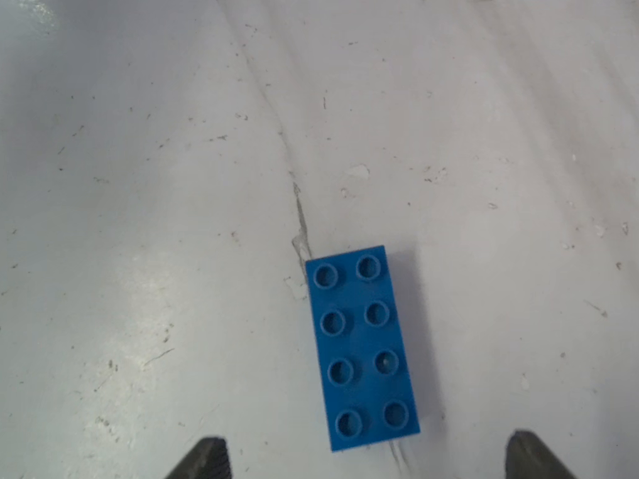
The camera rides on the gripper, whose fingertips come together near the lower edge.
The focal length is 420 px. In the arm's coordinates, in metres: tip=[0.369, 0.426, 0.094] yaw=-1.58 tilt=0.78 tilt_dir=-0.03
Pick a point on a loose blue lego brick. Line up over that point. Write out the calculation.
Loose blue lego brick: pixel (364, 349)
Where the gripper would land: (360, 425)
Offset right in the image ≈ 0.002 m
Offset up in the image ≈ 0.024 m
Image right, in the arm's axes = (cos(yaw), sin(yaw)) = (cos(-1.58), sin(-1.58)) = (-0.009, -1.000)
Image up, in the arm's axes = (-sin(yaw), cos(yaw)) = (1.000, -0.009)
Move = offset right · image right + offset up · image up = 0.002 · (-0.009, -1.000) + 0.024 · (1.000, -0.009) = (0.024, -0.002) m
Target = tip + move = (0.369, 0.426) + (0.024, -0.002) = (0.393, 0.424) m
Distance to move = √(0.024² + (-0.002)²) = 0.024 m
Already lined up (within 0.02 m)? 0.024 ≥ 0.02, so no
